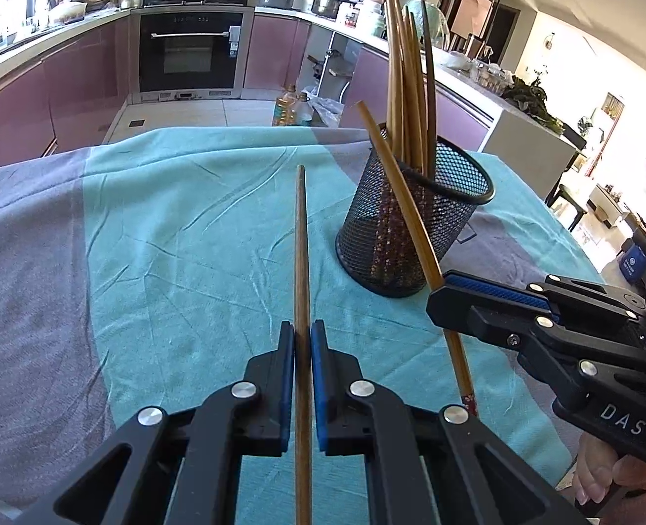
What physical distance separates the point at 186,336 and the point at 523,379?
0.25 meters

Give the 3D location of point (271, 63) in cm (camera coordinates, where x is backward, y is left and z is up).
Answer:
(-196.7, 37.1, 153.9)

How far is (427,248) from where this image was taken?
0.12 metres

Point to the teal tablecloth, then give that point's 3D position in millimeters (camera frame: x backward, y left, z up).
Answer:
(159, 250), at (-188, 113, 8)

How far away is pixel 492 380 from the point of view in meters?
0.19

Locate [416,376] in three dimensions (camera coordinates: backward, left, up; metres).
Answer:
(-0.178, -0.061, -0.073)

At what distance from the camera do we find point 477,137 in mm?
690

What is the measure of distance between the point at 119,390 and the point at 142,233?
115 mm

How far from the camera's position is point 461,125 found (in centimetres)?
73.2

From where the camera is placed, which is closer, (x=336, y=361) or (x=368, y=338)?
(x=336, y=361)

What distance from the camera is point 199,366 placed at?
0.15 m

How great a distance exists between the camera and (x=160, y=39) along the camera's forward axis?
1.49m

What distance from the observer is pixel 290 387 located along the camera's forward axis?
8.4 cm

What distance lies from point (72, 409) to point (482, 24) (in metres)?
4.32

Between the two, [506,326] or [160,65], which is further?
[160,65]

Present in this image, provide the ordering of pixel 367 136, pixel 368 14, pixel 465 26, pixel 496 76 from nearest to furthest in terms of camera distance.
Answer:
pixel 367 136 < pixel 496 76 < pixel 368 14 < pixel 465 26

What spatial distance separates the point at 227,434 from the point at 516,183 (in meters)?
0.56

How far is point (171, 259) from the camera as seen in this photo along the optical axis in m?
0.19
